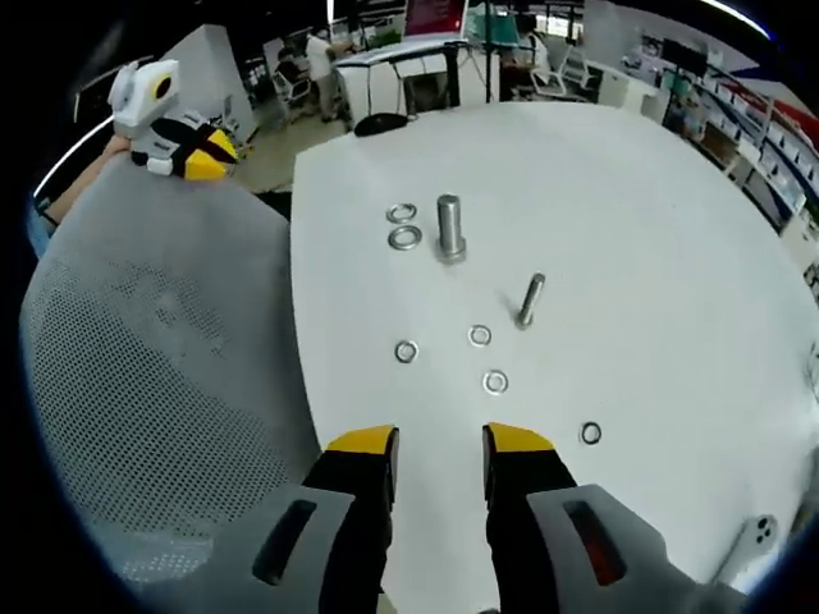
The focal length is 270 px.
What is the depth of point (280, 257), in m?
0.309
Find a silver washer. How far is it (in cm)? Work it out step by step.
Position in the image: (405, 237)
Opposite edges: (388, 237), (420, 237)
Apparent size = 420 − 388 = 32 px
Physical size ≈ 3.5 cm
Distance from the camera = focal length × physical size ÷ apparent size = 270 × 3.5 ÷ 32 = 29.5 cm
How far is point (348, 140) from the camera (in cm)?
47.4
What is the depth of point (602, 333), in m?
0.201
